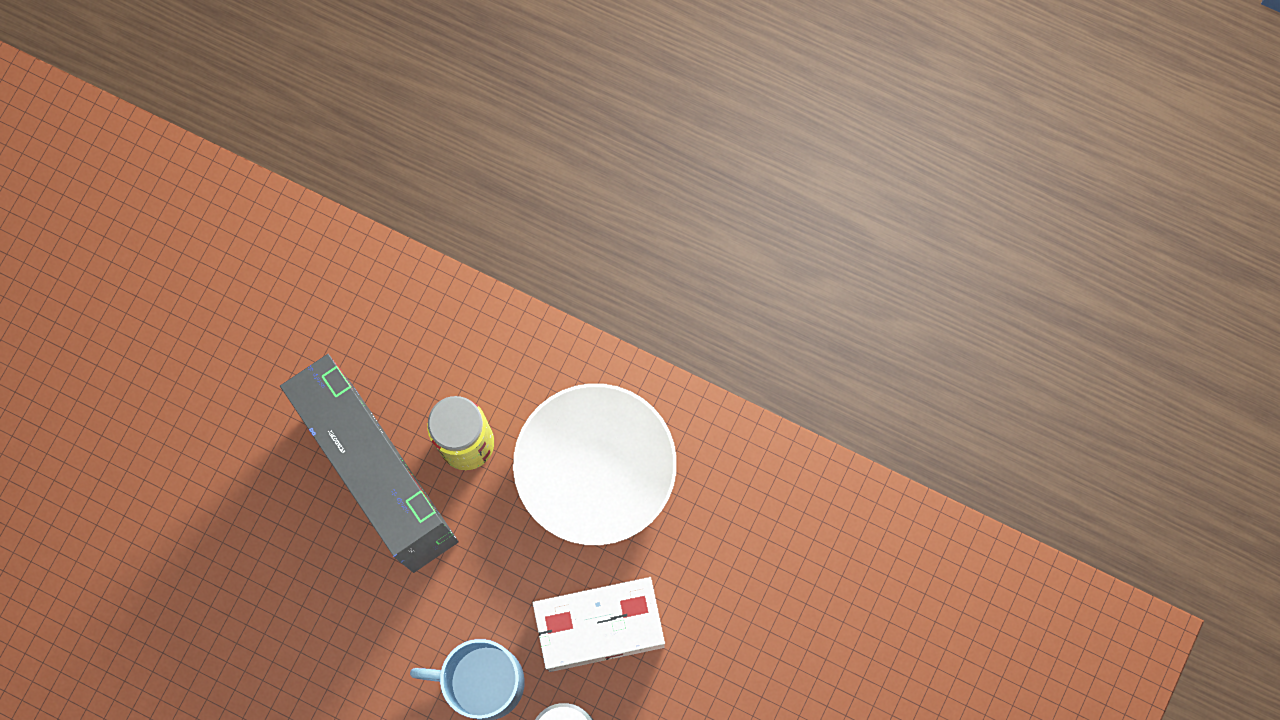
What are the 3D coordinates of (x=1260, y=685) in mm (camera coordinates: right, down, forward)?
(901, 473, 2749)

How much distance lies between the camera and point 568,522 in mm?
2036

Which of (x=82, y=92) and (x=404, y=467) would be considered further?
(x=82, y=92)

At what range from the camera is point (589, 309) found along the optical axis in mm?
2875

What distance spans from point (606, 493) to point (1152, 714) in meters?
0.63

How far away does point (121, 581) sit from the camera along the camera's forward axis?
2.05 metres

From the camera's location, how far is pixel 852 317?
287.0 cm

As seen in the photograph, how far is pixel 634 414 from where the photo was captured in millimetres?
2052

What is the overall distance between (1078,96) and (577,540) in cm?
134.6

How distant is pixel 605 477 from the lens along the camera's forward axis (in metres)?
2.06

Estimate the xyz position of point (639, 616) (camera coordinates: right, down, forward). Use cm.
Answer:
(-0.1, 26.6, 196.6)

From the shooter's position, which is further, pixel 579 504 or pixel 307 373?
pixel 579 504

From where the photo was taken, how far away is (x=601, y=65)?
295.8 cm

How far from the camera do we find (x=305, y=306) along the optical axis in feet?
6.92

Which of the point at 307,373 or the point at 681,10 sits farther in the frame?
the point at 681,10

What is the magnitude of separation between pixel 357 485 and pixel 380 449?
43 mm

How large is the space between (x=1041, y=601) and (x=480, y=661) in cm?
60.5
